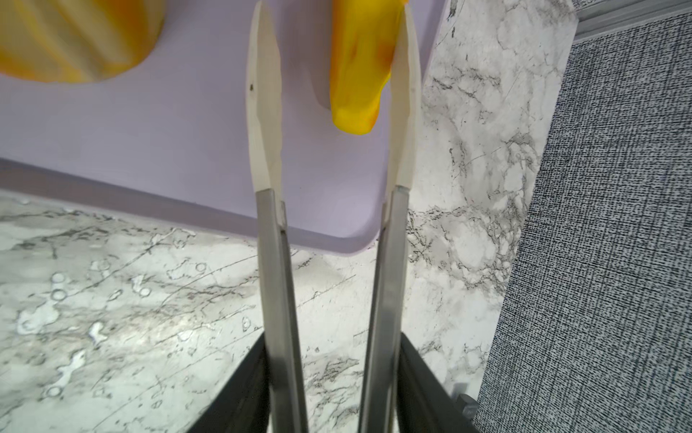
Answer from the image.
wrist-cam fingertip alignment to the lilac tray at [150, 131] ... Left: 9.2 cm and up: 6.5 cm.
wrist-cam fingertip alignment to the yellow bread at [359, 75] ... Right: 1.5 cm and up: 8.9 cm.
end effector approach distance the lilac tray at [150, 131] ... 6.5 cm.
